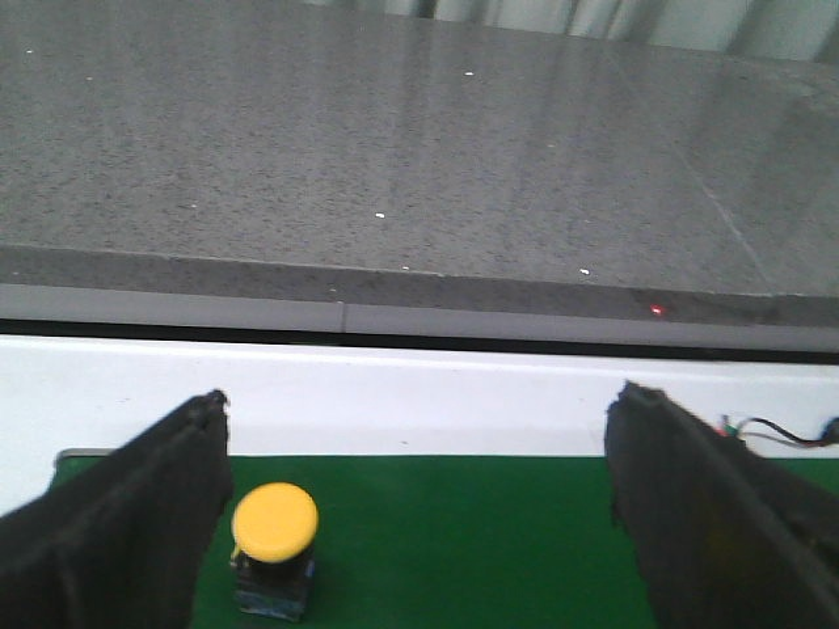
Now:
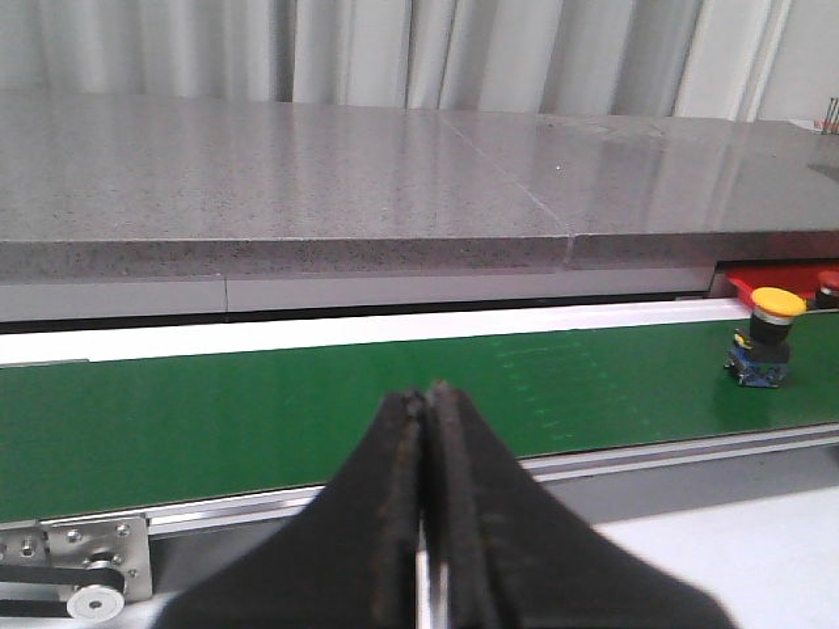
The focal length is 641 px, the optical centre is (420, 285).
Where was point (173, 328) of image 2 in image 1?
[286, 350]
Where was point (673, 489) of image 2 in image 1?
out of view
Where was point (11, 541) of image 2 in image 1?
out of view
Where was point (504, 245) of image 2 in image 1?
[686, 301]
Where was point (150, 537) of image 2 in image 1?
out of view
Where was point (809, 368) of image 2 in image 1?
out of view
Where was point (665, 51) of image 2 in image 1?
out of view
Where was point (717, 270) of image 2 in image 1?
out of view
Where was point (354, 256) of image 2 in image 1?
[499, 296]
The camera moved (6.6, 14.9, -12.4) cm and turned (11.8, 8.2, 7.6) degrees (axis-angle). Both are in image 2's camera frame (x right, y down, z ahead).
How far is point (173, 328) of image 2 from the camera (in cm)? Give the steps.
Same point in image 1: (286, 350)
Lens distortion: small
Corrected for the turn = (286, 350) rotated by (-11.8, -8.2, -7.6) degrees = (198, 519)
Parallax in y = 519 − 328 = 191 px
Pixels from centre = 519 − 285 = 234 px
Depth = (focal length × move down − pixels from centre × move ahead) / parallax = (641 × 14.9 − 234 × (-12.4)) / 191 = (9550.9 − (-2901.6)) / 191 = 12452.5 / 191 = 65.2 cm
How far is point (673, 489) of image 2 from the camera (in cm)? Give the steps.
Same point in image 1: out of view, so can't triangulate
Estimated depth ≈ 50.6 cm
